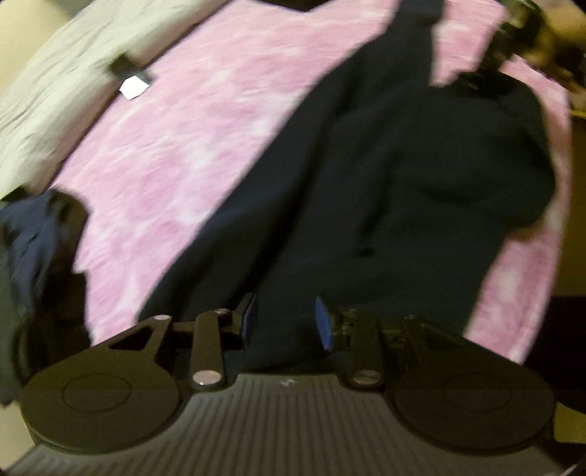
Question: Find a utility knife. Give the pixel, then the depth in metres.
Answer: I don't see any utility knife in this image.

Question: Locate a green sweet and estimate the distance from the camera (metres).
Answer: I don't see any green sweet in this image.

Question: Point to a pink patterned blanket, then give the depth in metres.
Answer: (205, 132), 0.41 metres

Question: Seen from the camera, which is farther off, the surface at (124, 143) or the dark navy garment located at (384, 190)?
Answer: the surface at (124, 143)

Question: 0.17 metres: is the surface at (492, 259) farther than that from the camera?
Answer: yes

Question: I'd like the distance from the camera to the surface at (214, 341). No need to be exact.
Answer: 0.08 metres

Question: Give the pixel coordinates of a small white tag.
Answer: (133, 88)

